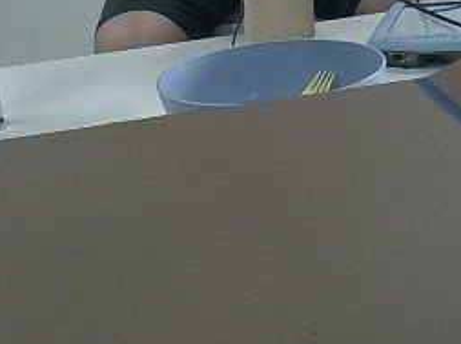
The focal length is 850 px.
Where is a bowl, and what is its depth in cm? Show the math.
Location: (259, 71)
Endpoints: (157, 88), (380, 53)
Apparent span = sqrt((380 - 157)^2 + (88 - 53)^2) = 226 px
True span ≈ 19.6 cm
Depth = focal length * true span / apparent span = 850 * 19.6 / 226 = 73.7 cm
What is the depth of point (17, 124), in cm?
99.0
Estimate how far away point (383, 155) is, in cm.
51.2
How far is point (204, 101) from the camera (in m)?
0.761
